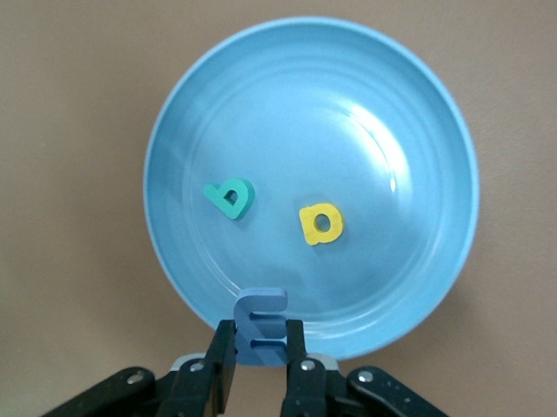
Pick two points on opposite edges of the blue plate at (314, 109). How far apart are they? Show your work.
Actual span ≈ 19.4 cm
Opposite edges: (150, 141), (475, 223)
Apparent span = √((475 - 150)² + (223 - 141)²) = 335 px
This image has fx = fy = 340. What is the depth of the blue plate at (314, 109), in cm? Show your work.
Distance = focal length · actual span / apparent span = 340 · 19.4 / 335 = 19.7 cm
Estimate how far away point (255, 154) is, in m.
0.219
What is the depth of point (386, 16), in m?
0.192
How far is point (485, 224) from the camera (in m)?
0.191
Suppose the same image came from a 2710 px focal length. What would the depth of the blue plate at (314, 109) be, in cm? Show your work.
Distance = focal length · actual span / apparent span = 2710 · 19.4 / 335 = 156.9 cm
